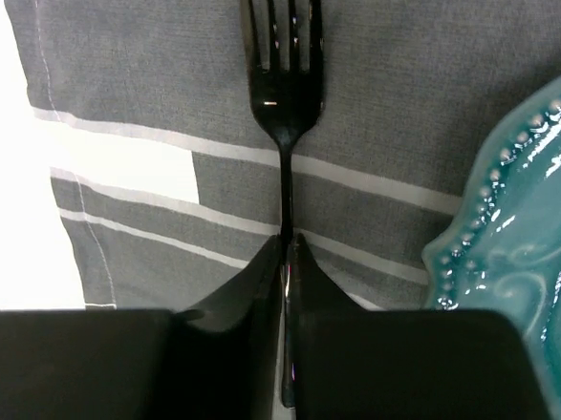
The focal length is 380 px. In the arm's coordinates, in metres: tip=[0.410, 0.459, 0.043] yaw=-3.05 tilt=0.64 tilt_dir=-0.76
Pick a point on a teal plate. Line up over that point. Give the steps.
Teal plate: pixel (538, 239)
Where the gripper would land: (287, 242)
Error right in the picture ~ 0.080 m
Error up in the picture ~ 0.027 m
Picture right, in the arm's axes = (cos(yaw), sin(yaw)) = (cos(-3.05), sin(-3.05)) = (-0.996, -0.091)
Picture up, in the arm's axes = (-sin(yaw), cos(yaw)) = (0.091, -0.996)
Move = error right * picture right + error up * picture up = 0.080 * (-0.996, -0.091) + 0.027 * (0.091, -0.996) = (-0.077, -0.034) m
Target = tip + move = (0.410, 0.459) + (-0.077, -0.034) = (0.333, 0.425) m
Length of the move = sqrt((-0.077)**2 + (-0.034)**2) = 0.084 m
Lined up already (within 0.02 m)? 0.084 >= 0.02, so no
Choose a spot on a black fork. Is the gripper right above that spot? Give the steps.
Black fork: pixel (282, 87)
Where the gripper would land: (287, 242)
Error right in the picture ~ 0.007 m
Error up in the picture ~ 0.061 m
Picture right, in the arm's axes = (cos(yaw), sin(yaw)) = (cos(-3.05), sin(-3.05)) = (-0.996, -0.091)
Picture up, in the arm's axes = (-sin(yaw), cos(yaw)) = (0.091, -0.996)
Move = error right * picture right + error up * picture up = 0.007 * (-0.996, -0.091) + 0.061 * (0.091, -0.996) = (-0.001, -0.061) m
Target = tip + move = (0.410, 0.459) + (-0.001, -0.061) = (0.409, 0.398) m
Length of the move = sqrt((-0.001)**2 + (-0.061)**2) = 0.061 m
Lined up (within 0.02 m)? 0.061 >= 0.02, so no
